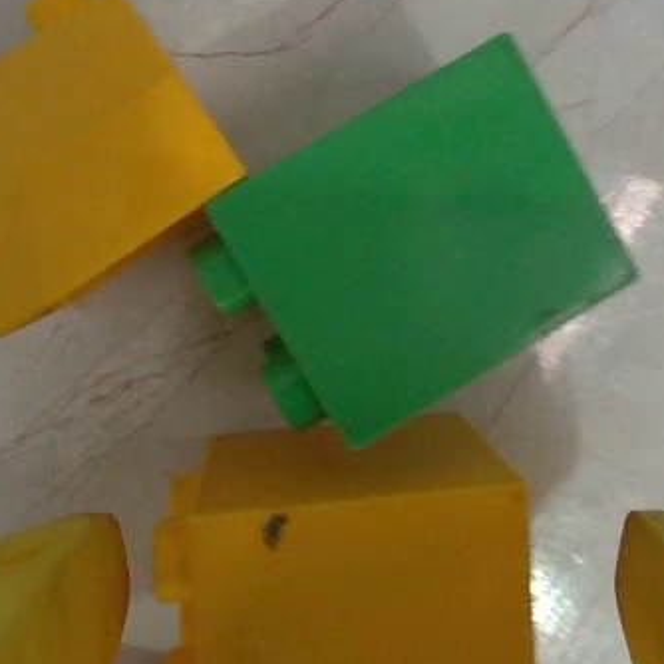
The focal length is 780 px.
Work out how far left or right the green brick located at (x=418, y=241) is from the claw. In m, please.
0.005 right
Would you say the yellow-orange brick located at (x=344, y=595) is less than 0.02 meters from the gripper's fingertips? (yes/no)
Yes
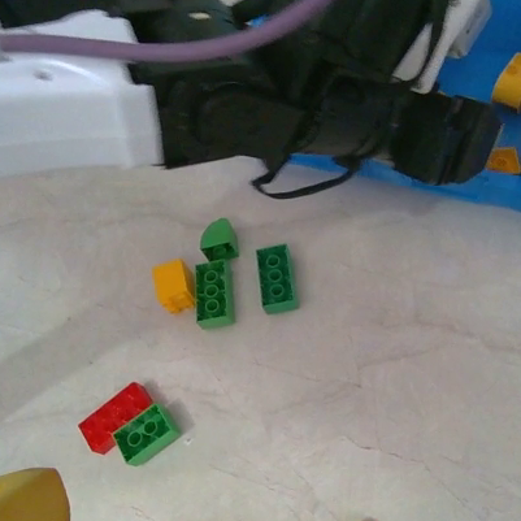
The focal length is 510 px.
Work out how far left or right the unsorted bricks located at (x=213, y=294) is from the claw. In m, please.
0.098 left
